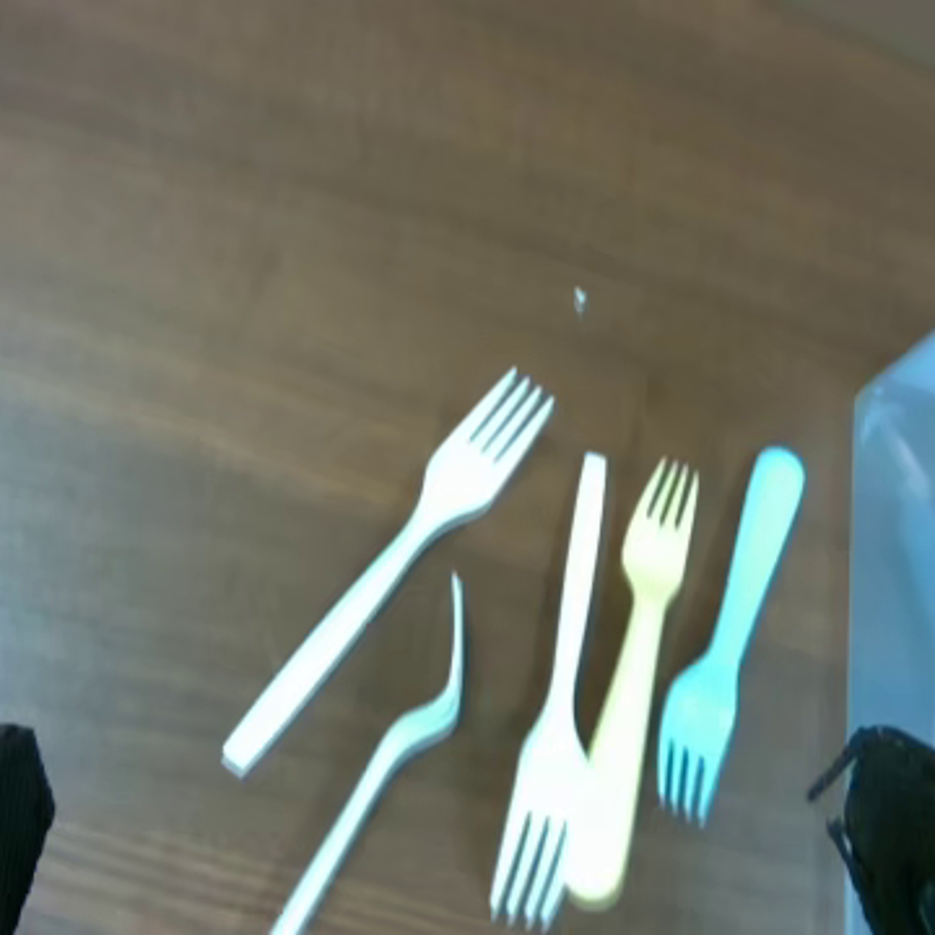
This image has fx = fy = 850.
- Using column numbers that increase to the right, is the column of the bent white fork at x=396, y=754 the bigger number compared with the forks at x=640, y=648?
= no
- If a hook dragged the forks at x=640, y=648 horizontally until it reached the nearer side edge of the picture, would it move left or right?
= right
